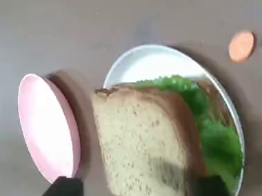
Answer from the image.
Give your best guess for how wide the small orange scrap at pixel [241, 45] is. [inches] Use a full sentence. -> Side to side, the width of the small orange scrap at pixel [241, 45] is about 0.8 inches.
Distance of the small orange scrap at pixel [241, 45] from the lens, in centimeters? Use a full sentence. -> The distance between the lens and the small orange scrap at pixel [241, 45] is 20.6 centimeters.
